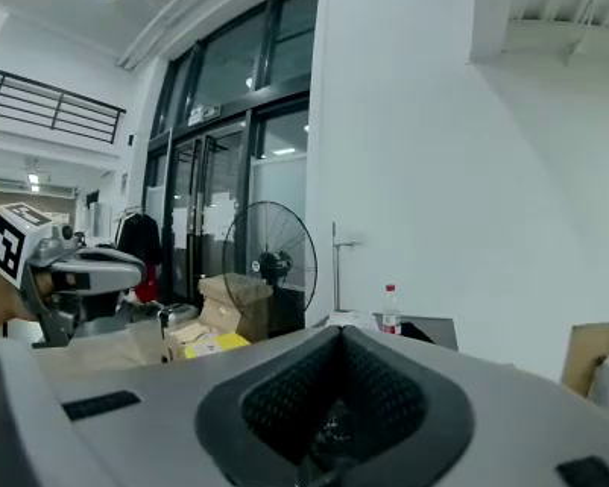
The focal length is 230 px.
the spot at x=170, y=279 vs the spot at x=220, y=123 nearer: the spot at x=220, y=123
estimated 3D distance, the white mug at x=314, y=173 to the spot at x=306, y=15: not found
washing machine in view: no
